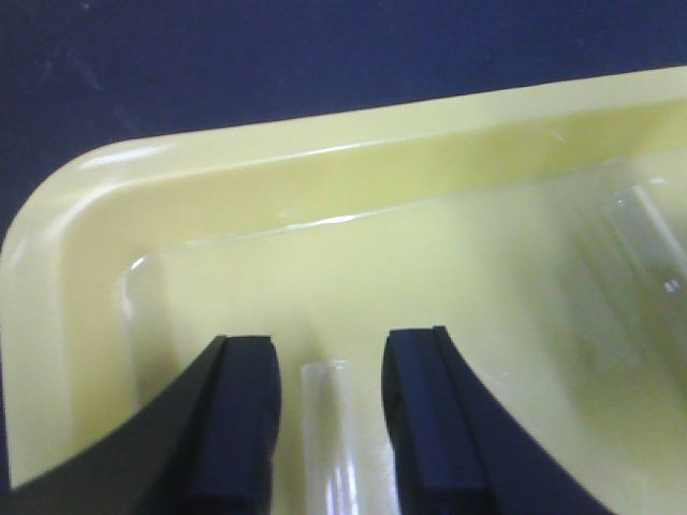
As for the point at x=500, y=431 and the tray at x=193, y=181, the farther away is the tray at x=193, y=181.
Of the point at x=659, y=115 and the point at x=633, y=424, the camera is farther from the point at x=659, y=115.
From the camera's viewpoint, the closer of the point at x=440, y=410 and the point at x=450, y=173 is the point at x=440, y=410.
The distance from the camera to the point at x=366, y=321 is 17.8 centimeters.
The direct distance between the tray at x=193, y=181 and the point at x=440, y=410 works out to 10.0 centimeters.
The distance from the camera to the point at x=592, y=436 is 17.9 centimeters.
